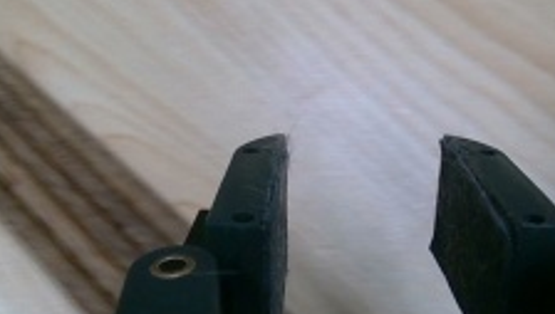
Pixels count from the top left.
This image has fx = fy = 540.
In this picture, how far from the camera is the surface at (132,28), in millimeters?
176
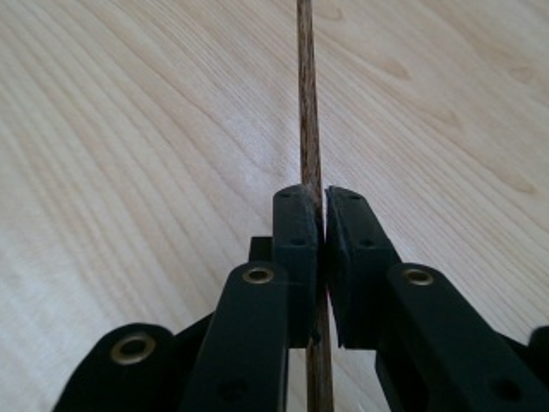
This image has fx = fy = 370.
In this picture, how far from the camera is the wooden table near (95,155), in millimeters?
159
